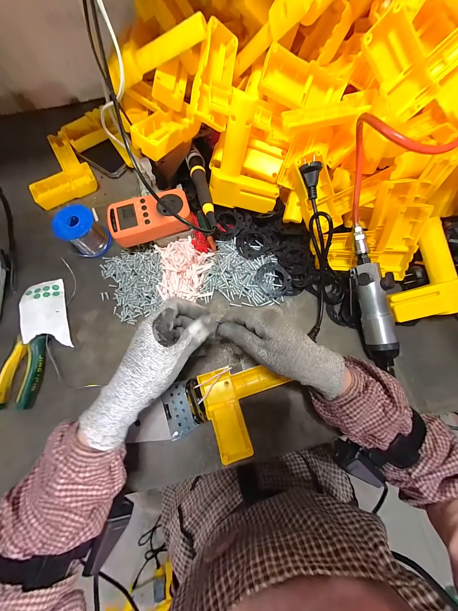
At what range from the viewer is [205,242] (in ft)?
1.267

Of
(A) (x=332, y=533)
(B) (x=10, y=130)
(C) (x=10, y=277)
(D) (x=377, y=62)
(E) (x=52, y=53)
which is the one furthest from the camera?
(B) (x=10, y=130)

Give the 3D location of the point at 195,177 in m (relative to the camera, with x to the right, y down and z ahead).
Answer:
(-0.053, -0.205, 0.354)

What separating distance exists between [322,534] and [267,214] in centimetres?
41.9

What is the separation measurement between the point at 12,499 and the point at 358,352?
443 millimetres

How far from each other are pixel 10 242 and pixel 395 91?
2.178 feet

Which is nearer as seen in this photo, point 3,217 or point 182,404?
point 182,404

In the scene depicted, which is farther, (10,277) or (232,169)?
(10,277)

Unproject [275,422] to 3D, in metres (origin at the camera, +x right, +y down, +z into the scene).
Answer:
(0.067, 0.169, 0.319)

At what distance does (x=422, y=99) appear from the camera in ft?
0.988

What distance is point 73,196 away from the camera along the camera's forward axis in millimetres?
439

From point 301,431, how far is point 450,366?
0.263 meters

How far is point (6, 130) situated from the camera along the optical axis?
0.480 metres

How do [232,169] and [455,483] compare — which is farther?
[232,169]

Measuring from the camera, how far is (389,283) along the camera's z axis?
314mm

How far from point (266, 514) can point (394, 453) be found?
0.180 m

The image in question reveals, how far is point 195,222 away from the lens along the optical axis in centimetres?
39.6

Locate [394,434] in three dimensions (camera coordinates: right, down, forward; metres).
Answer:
(0.194, 0.151, 0.259)

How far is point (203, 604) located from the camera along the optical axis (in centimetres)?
20.2

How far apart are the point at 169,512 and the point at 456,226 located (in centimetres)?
76.8

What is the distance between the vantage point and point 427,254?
33.5 centimetres

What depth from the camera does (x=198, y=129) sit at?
35.1 centimetres

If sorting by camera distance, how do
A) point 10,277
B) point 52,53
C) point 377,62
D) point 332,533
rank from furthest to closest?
1. point 52,53
2. point 10,277
3. point 377,62
4. point 332,533
